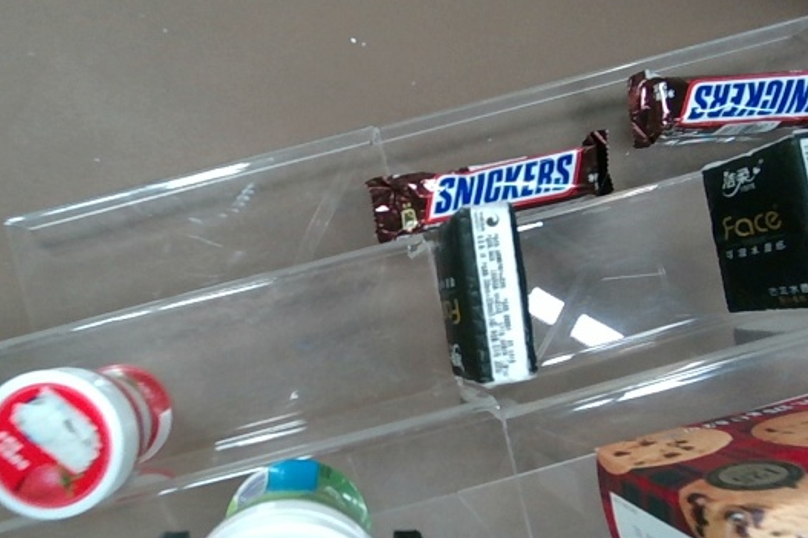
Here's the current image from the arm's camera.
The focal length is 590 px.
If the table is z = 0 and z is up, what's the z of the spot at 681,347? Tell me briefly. It's 7.2 centimetres up.
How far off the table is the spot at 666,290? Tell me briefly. It's 4.6 centimetres up.
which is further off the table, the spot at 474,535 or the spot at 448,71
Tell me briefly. It's the spot at 474,535.
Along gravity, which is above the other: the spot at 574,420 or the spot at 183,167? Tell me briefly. It's the spot at 574,420.
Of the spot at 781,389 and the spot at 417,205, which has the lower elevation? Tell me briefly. It's the spot at 417,205.
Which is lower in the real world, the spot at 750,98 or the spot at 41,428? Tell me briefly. It's the spot at 750,98.
